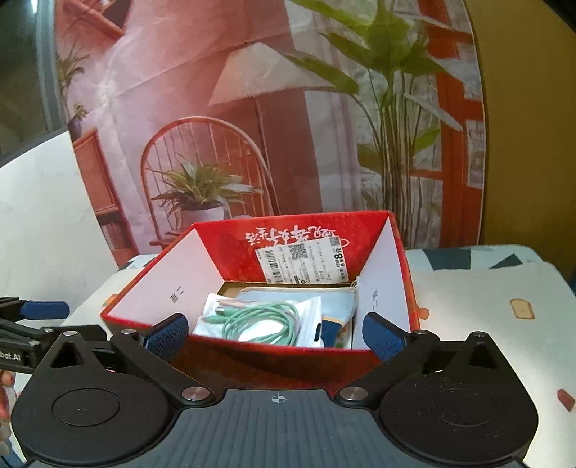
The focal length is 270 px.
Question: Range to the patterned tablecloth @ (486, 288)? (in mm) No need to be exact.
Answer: roughly 336 mm

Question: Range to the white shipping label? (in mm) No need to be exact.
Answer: roughly 410 mm

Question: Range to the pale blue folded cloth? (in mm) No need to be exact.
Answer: roughly 346 mm

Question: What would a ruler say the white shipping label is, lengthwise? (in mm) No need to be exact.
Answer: roughly 133 mm

